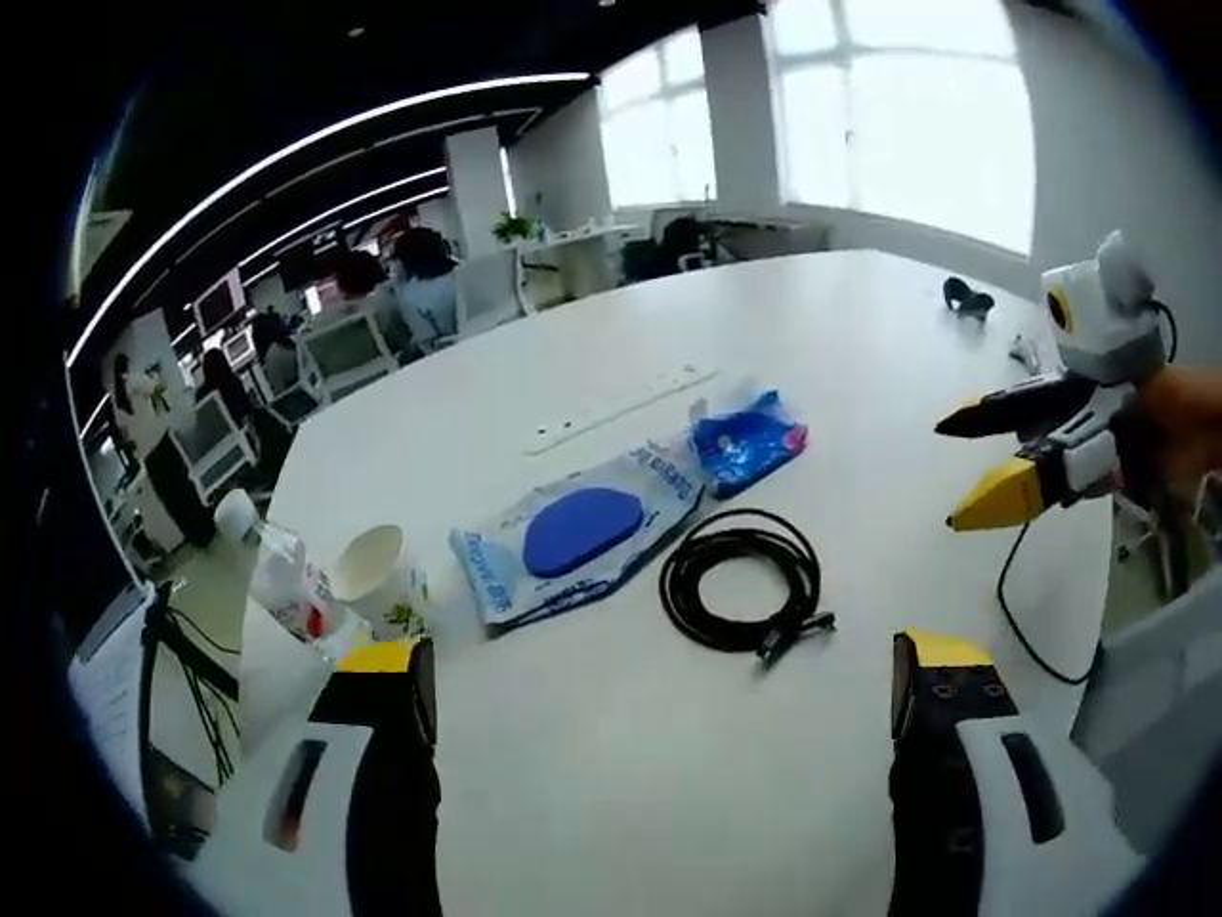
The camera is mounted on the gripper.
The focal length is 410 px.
Prompt: Would a gripper moving from the blue packet at x=739, y=447 to the paper cup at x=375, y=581 need to go rightward in the frame?
Response: no

Prompt: Suppose the paper cup gets nudged to the right in the picture; would it end up more centred?
Response: yes

Prompt: When handing tools across in bottom-to-top image order, which of the white power strip or the paper cup passes over last?
Response: the white power strip

Prompt: Suppose the photo is turned upside down. Does the paper cup end up nearer the top than the white power strip?
Response: yes

Prompt: Of the statements the blue lid is nearer or the white power strip is nearer, regarding closeness to the lens, which one is an error?
Response: the white power strip is nearer

